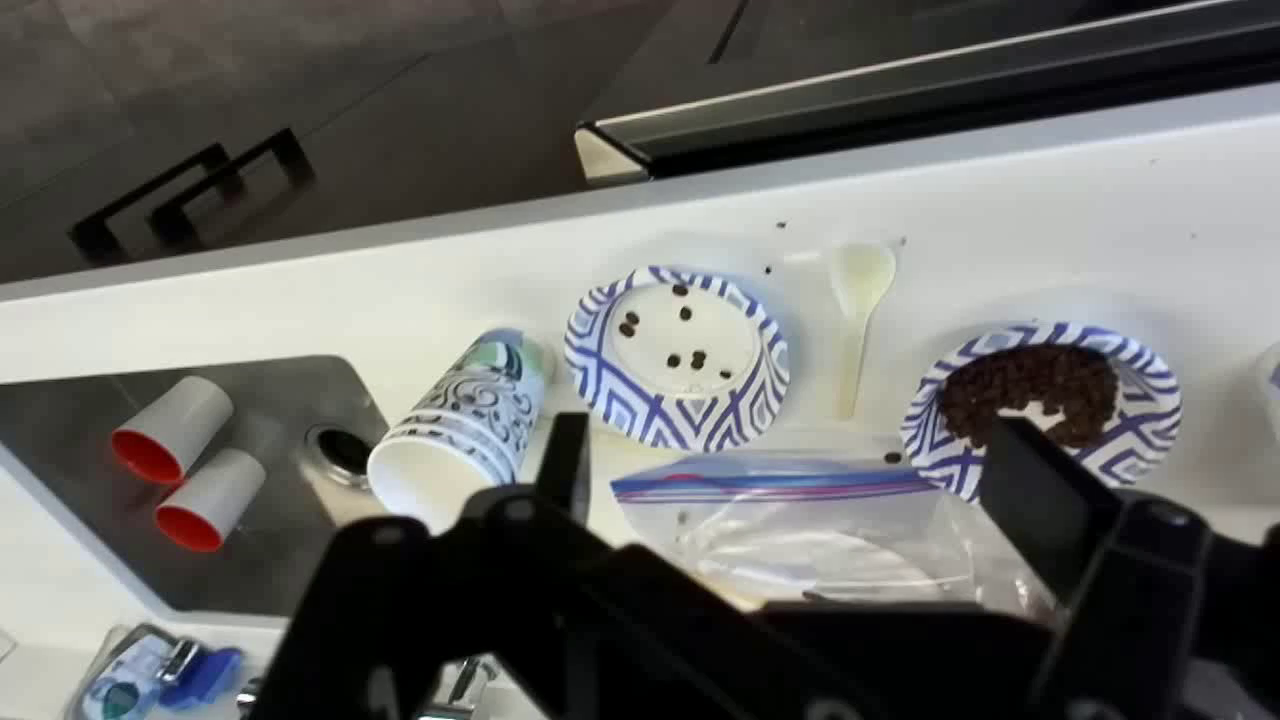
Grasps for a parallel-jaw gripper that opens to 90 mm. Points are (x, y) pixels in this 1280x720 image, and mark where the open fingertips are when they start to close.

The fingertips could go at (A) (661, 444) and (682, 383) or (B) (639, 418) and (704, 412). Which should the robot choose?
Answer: A

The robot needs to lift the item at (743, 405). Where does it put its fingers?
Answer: [[725, 323], [805, 316]]

